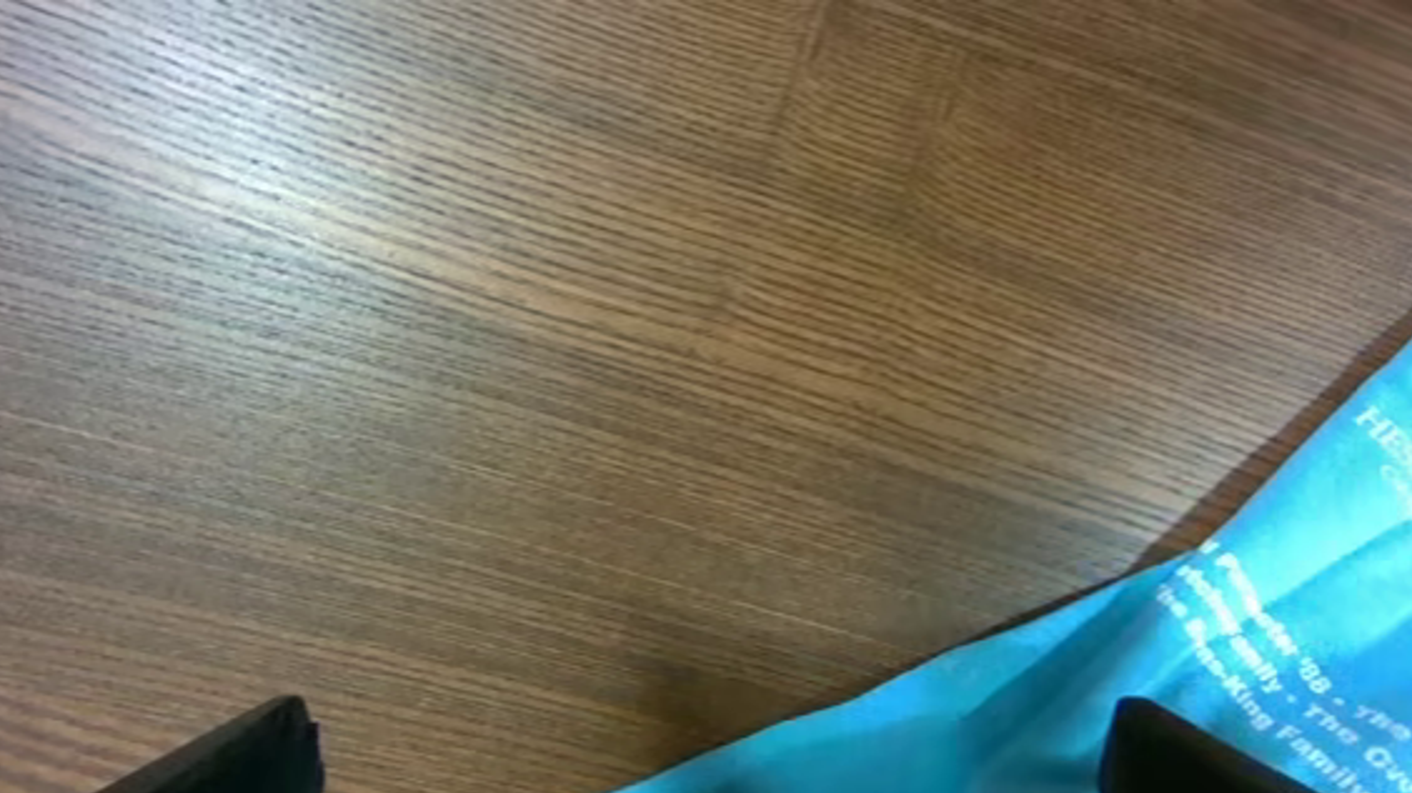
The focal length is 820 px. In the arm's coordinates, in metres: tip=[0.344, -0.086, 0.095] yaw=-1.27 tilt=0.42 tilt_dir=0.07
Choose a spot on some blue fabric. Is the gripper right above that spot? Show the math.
Blue fabric: at (1313, 634)
Where the gripper would land: (668, 565)
Error right in the picture ≈ 0.175 m
Error up in the picture ≈ -0.020 m
Picture right, in the arm's axes = (cos(yaw), sin(yaw)) = (cos(-1.27), sin(-1.27)) = (0.296, -0.955)
Picture up, in the arm's axes = (-sin(yaw), cos(yaw)) = (0.955, 0.296)
Move = error right × picture right + error up × picture up = 0.175 × (0.296, -0.955) + (-0.020) × (0.955, 0.296) = (0.033, -0.173) m
Goal = tip + move = (0.344, -0.086) + (0.033, -0.173) = (0.377, -0.259) m
Length of the move = √(0.033² + (-0.173)²) = 0.176 m
Lined up (within 0.02 m)? 0.176 ≥ 0.02, so no
